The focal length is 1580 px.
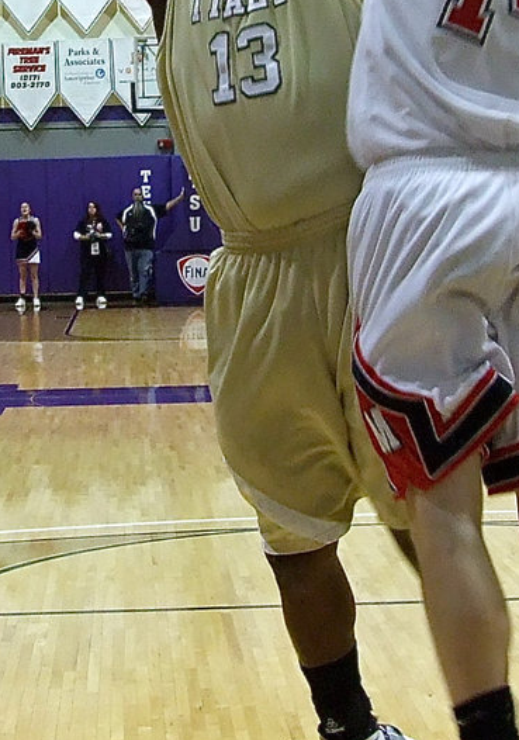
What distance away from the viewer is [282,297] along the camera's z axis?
9.73 feet

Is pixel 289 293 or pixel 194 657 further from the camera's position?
pixel 194 657

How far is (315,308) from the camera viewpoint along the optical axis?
116 inches

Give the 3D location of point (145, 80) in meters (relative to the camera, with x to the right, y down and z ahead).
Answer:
(-1.45, -3.66, 19.92)

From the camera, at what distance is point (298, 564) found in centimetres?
318

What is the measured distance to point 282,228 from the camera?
2.98m

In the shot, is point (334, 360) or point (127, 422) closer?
point (334, 360)

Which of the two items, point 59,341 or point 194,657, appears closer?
point 194,657

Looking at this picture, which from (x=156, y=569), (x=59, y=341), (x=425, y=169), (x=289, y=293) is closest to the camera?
(x=425, y=169)

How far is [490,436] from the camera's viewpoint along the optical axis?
2.49m

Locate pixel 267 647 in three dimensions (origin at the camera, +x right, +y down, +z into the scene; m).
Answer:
(0.03, 0.89, 5.18)

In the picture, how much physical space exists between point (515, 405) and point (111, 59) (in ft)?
59.7

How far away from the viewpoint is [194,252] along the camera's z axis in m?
20.1

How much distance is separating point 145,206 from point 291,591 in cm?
1671

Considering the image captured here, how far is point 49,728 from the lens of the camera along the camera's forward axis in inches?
177

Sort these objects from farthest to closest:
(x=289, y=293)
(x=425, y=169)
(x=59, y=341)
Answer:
(x=59, y=341), (x=289, y=293), (x=425, y=169)

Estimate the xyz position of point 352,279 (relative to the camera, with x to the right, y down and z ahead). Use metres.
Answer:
(0.15, -0.15, 2.63)

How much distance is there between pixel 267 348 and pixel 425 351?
55cm

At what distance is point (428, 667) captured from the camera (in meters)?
4.89

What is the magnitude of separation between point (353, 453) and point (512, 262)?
2.10ft

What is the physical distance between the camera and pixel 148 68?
779 inches

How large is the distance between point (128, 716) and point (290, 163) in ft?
7.14

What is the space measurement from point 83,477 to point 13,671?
3.22m
